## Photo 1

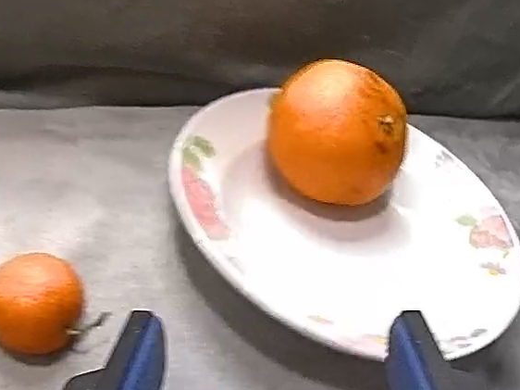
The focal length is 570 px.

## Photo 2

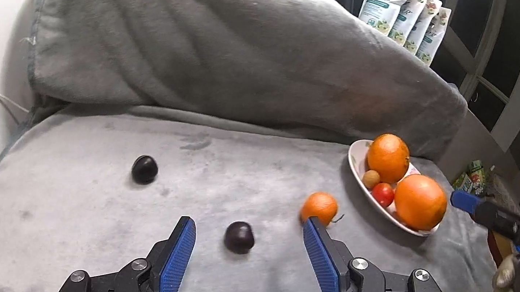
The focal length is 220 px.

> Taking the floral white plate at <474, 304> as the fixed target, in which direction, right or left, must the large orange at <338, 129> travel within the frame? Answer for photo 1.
Right.
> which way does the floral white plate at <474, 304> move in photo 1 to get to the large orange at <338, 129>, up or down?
Up.
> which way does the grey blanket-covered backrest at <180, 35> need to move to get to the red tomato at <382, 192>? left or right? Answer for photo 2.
Right.
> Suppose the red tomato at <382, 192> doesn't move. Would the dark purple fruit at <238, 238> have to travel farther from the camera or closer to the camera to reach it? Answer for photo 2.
Farther.
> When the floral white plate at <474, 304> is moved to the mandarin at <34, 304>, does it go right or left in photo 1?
Left.
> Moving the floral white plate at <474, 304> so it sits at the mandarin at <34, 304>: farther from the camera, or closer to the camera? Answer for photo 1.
Closer.
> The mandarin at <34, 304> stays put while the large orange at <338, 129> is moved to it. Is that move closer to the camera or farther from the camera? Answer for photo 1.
Closer.
